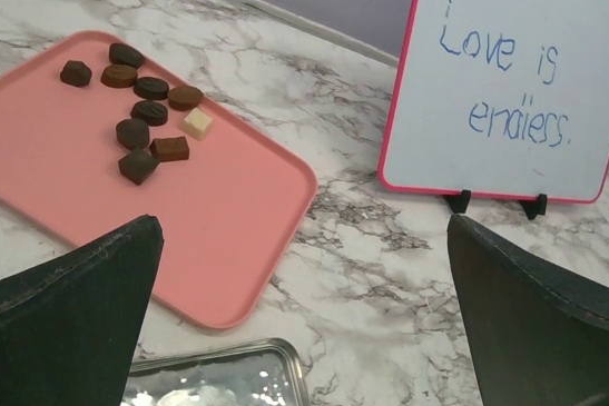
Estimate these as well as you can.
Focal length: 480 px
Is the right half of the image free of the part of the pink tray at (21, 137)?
yes
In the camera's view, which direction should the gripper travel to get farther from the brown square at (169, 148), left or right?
right
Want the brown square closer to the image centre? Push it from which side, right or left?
left
